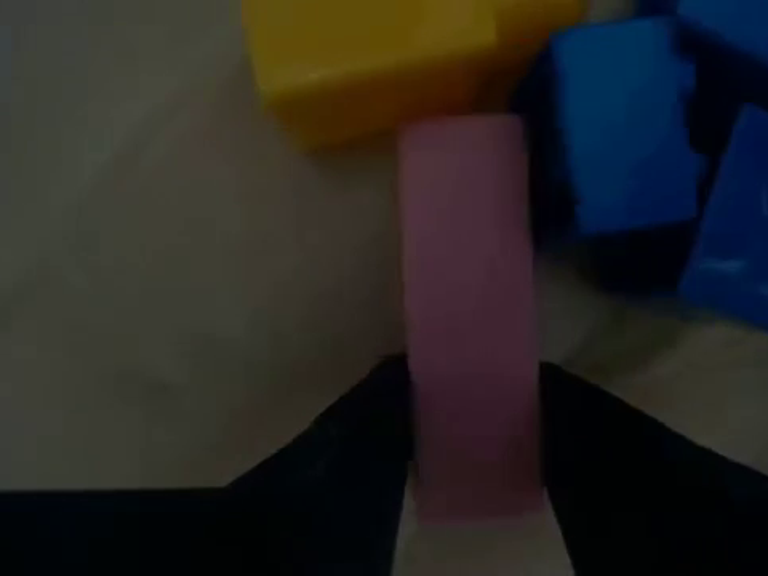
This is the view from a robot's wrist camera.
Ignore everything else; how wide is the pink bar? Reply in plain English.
The pink bar measures 0.023 meters across.
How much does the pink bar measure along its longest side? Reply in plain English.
Measured along its longest side, the pink bar is about 0.073 meters.
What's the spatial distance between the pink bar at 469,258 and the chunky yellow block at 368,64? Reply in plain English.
The vector from the pink bar at 469,258 to the chunky yellow block at 368,64 has a length of 0.036 meters.
